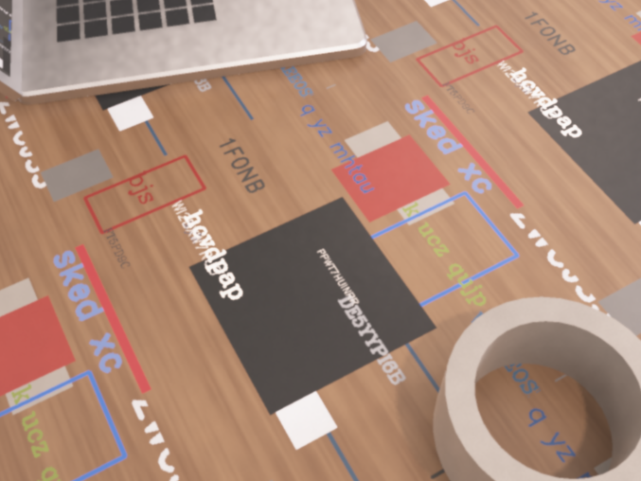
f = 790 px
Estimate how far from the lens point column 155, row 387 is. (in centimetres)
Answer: 41.4
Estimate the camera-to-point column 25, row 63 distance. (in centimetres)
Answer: 53.1
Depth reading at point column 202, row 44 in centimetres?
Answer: 54.1
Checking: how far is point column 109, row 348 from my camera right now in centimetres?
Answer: 42.7
